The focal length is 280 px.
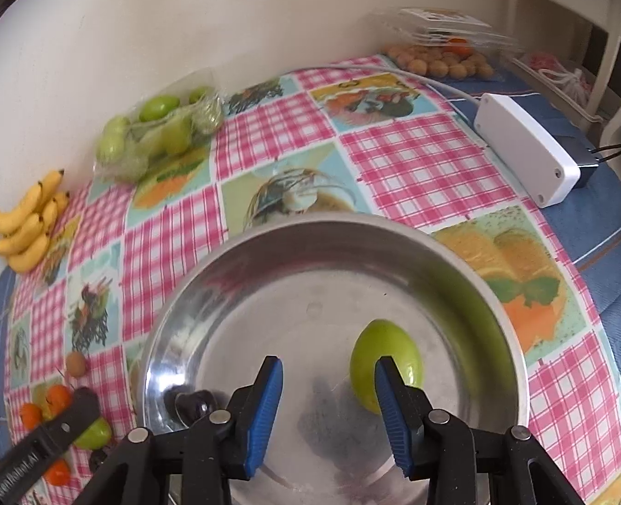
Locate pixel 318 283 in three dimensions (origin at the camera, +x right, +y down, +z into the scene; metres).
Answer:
(0.005, 0.021, 0.190)

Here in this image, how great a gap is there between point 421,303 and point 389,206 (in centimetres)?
8.2

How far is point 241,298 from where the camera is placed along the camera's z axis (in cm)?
19.4

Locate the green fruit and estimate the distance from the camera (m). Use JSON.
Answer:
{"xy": [379, 342], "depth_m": 0.136}

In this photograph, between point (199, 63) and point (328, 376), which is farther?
point (199, 63)

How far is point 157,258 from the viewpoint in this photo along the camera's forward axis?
0.239 meters

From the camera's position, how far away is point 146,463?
0.049 metres

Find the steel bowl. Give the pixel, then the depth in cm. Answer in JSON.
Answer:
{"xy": [511, 333], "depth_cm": 11.8}

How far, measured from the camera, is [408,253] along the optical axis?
0.164 m

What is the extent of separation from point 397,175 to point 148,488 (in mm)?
247

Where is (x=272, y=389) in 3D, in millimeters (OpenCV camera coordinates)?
(-15, 49, 94)

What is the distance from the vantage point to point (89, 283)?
254 millimetres

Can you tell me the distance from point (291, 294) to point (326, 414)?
0.083m

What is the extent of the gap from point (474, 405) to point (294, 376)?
11.4 cm

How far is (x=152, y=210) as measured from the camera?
10.76 inches

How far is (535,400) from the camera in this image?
119 mm

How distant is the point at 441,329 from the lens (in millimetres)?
156

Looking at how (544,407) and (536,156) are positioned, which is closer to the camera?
(544,407)

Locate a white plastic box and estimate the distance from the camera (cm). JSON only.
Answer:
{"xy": [527, 147], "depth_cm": 17.7}

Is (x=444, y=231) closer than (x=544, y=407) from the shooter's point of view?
No
